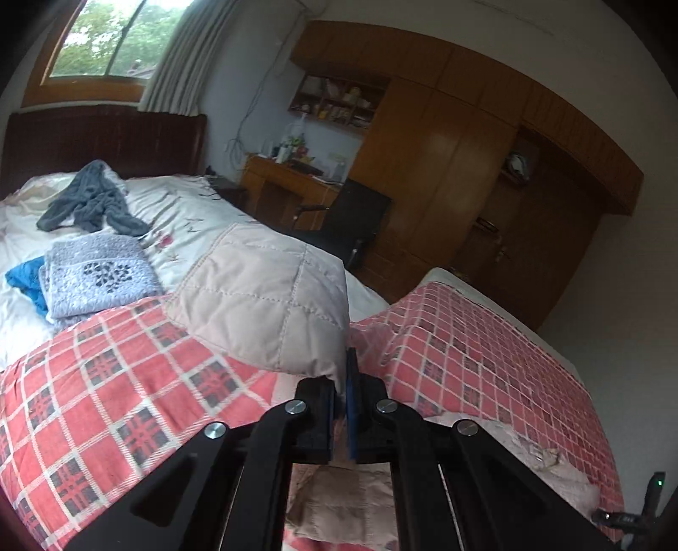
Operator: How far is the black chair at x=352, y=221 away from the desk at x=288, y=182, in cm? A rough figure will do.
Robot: About 89 cm
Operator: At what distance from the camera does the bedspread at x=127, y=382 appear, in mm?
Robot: About 189 mm
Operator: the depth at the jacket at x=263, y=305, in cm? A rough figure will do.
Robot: About 10 cm
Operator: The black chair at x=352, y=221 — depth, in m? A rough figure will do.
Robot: About 2.13 m
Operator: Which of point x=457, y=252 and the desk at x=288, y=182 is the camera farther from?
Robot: The desk at x=288, y=182
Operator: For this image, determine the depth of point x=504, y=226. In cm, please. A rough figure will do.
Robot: About 199 cm
